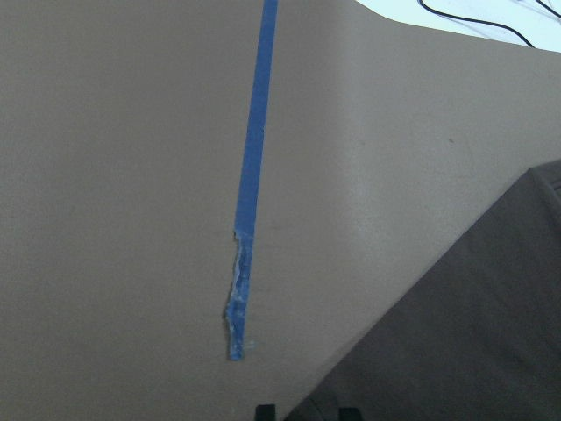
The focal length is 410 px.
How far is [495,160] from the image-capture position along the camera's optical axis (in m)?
0.252

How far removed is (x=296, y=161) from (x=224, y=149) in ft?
0.131

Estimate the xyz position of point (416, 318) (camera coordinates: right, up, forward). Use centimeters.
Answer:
(6.3, -4.9, 18.9)

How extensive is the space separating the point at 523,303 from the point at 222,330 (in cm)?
14.8

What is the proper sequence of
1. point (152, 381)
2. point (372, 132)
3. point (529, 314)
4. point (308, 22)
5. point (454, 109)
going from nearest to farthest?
1. point (152, 381)
2. point (529, 314)
3. point (372, 132)
4. point (454, 109)
5. point (308, 22)

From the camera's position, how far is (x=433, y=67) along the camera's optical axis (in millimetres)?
290

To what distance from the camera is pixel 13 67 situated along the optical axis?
23.0 centimetres

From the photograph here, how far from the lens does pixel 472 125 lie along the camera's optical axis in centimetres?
26.5

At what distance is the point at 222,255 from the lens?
0.190 m

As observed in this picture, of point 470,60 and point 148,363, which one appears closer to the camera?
point 148,363

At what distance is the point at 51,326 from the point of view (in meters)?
0.163

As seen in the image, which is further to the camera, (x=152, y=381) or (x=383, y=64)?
(x=383, y=64)

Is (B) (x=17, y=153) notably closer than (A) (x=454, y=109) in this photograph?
Yes

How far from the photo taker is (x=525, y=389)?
17.9 cm

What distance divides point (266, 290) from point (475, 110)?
0.194 metres

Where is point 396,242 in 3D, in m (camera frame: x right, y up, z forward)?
(0.059, -0.015, 0.209)

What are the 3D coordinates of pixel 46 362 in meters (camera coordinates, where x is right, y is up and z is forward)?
(-0.090, -0.058, 0.156)

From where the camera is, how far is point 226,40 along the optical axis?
0.888 feet

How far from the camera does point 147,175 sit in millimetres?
207

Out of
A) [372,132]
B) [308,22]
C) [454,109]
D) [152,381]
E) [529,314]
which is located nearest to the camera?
[152,381]

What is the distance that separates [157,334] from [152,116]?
0.122 meters

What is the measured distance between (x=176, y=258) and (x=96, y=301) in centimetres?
3.7

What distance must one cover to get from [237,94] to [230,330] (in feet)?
0.466
